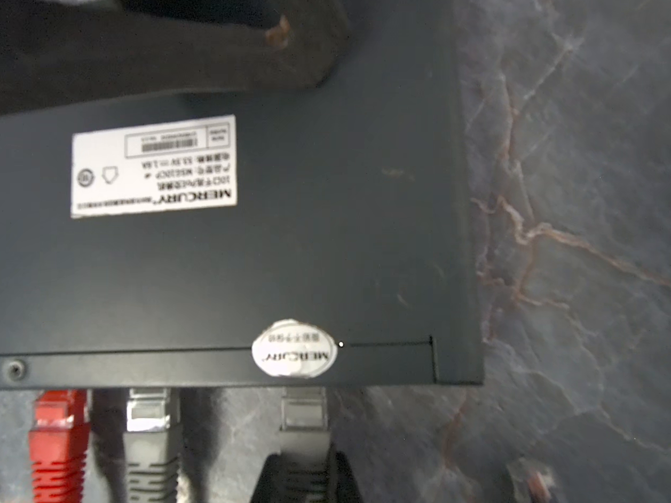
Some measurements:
To move the red plug at [57, 461] onto the spot of the darker grey plug at [302, 422] by the shortest path, which way does it go in the image, right or left? Right
Suppose the frame gets spun around a half turn. Would the red plug at [57, 461] then be to the left or right of the network switch? Right
Sorting by position in the frame with the highest in the image listed first, which of the network switch or the darker grey plug at [302, 422] comes first? The network switch
If the network switch rolls and bumps the darker grey plug at [302, 422], does the darker grey plug at [302, 422] get pushed left or right as the camera sees it? Right
The light grey plug at [150, 461] should sit in the middle of the final image. Adding canvas is not allowed, only trimming: which side, left or right? Right
Would a line sliding down from the top of the photo reach the light grey plug at [150, 461] before the network switch? No
